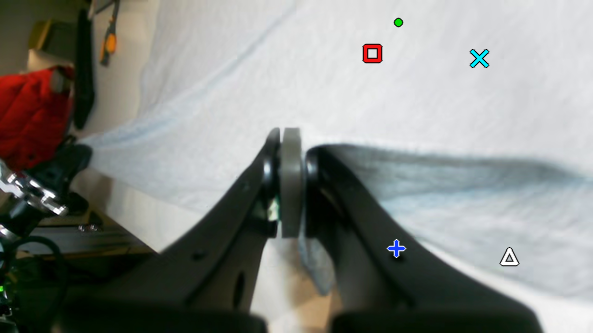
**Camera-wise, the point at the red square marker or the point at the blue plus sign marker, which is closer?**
point at the blue plus sign marker

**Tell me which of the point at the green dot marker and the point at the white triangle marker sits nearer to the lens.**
point at the white triangle marker

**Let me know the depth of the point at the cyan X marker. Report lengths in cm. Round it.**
16

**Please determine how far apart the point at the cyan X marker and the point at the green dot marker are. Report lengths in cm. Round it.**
7

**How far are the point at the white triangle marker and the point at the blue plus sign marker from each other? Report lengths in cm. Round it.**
13

